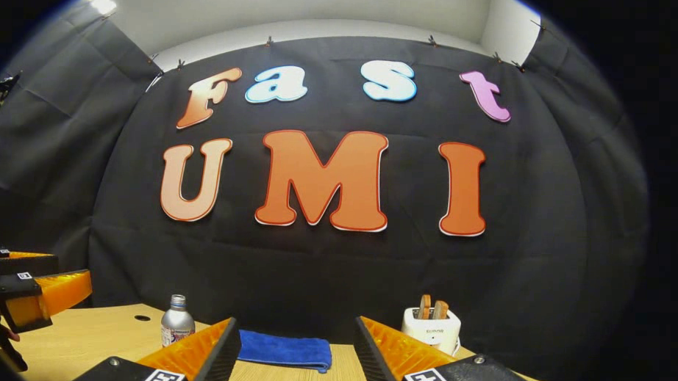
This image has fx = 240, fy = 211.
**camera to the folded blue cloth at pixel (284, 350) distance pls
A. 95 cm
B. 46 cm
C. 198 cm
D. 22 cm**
B

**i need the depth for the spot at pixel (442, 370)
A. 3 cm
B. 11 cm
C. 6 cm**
C

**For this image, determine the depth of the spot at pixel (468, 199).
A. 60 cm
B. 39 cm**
A

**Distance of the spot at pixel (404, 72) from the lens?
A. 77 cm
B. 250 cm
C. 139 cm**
A

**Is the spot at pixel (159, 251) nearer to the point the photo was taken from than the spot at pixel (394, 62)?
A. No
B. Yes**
B

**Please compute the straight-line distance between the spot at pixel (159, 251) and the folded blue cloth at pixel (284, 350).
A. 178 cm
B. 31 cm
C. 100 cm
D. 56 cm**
D

